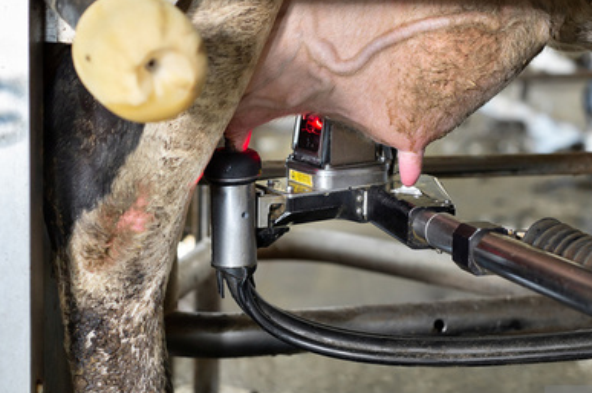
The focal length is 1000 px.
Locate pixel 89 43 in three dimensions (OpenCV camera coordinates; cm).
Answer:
(-15, -11, 75)

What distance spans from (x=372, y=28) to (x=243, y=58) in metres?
0.15

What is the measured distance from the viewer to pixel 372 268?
2211 millimetres

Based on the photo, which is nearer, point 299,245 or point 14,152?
point 14,152

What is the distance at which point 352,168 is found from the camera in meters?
1.44

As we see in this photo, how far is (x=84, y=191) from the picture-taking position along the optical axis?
45.4 inches

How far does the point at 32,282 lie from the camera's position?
1009 mm

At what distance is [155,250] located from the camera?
1197 mm

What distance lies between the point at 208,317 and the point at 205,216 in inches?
33.9

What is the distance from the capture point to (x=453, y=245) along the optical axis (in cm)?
124

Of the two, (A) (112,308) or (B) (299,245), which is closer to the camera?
(A) (112,308)

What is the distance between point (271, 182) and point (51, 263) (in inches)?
14.2

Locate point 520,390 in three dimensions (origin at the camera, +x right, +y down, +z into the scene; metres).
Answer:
(0.52, 0.45, 2.29)

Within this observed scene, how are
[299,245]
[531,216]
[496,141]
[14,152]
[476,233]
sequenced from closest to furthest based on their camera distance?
[14,152]
[476,233]
[299,245]
[531,216]
[496,141]

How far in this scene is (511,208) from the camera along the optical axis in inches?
179

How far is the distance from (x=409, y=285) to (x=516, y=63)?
2.35 metres

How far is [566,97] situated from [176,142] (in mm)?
6504

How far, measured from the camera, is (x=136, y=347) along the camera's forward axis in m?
1.23

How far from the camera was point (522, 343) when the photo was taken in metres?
1.38

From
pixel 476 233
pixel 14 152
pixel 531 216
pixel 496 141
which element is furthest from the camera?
pixel 496 141

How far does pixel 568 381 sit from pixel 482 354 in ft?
3.56

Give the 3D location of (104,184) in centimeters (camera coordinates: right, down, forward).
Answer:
(-22, -1, 114)

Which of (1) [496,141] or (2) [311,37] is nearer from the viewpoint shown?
(2) [311,37]
